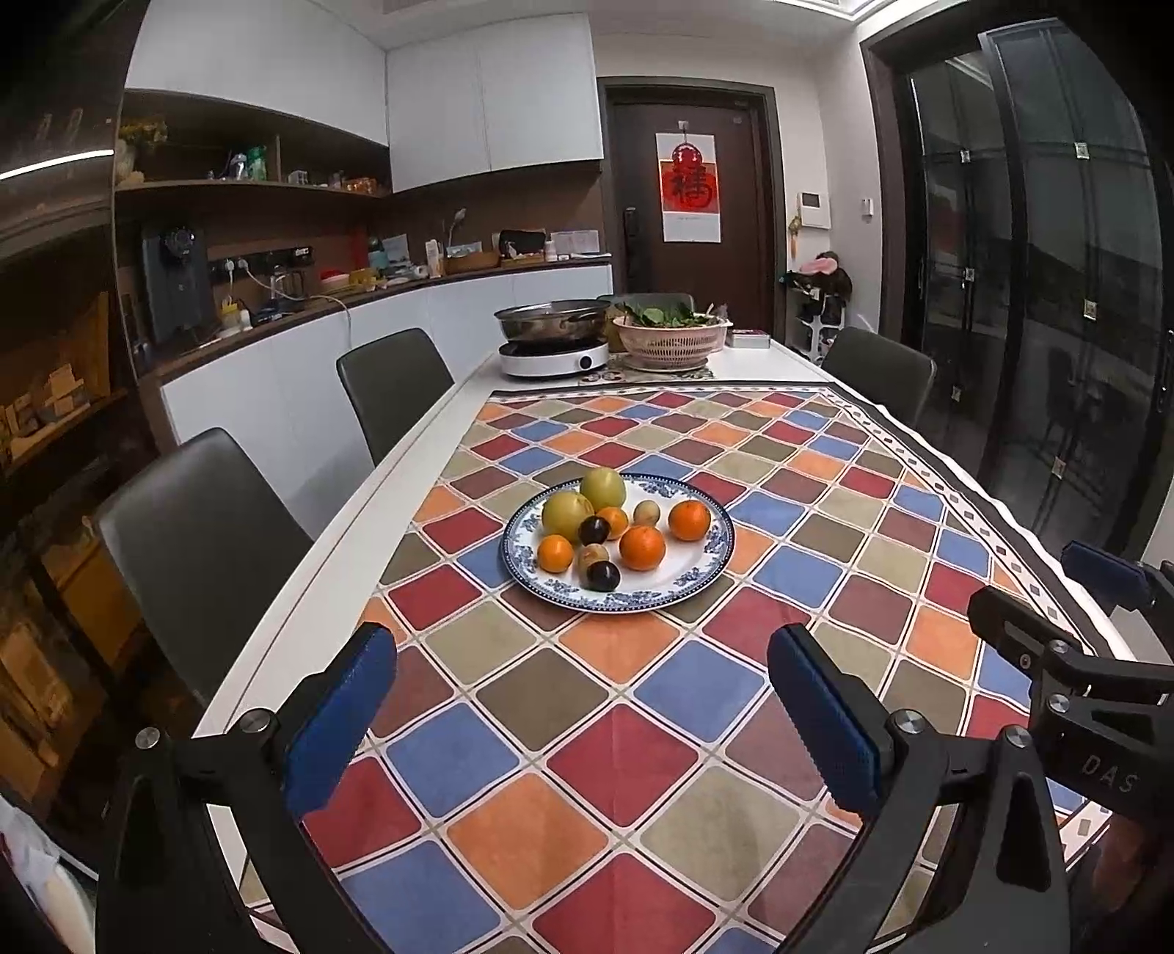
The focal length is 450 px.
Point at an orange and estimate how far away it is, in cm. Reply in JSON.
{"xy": [642, 548], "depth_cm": 37.2}
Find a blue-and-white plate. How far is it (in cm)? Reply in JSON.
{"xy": [687, 568], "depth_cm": 37.3}
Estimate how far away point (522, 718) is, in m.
0.267
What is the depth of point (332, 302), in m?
1.195
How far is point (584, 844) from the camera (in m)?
0.190
